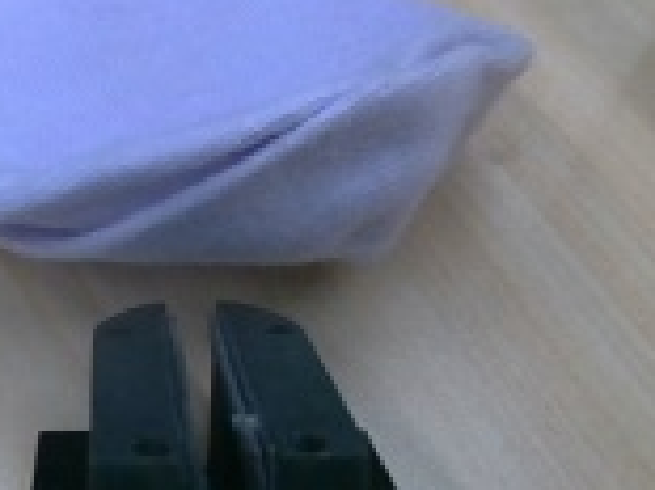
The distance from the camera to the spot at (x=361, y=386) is 12.1 centimetres.
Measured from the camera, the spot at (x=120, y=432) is 7.4 centimetres away.
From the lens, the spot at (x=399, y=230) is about 12.7 centimetres away.
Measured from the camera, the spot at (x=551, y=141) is 15.0 centimetres away.
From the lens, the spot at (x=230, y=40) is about 13.7 centimetres away.
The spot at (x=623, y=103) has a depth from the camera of 15.6 centimetres.
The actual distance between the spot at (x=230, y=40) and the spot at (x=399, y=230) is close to 3.8 centimetres.
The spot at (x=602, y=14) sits 16.8 centimetres from the camera.
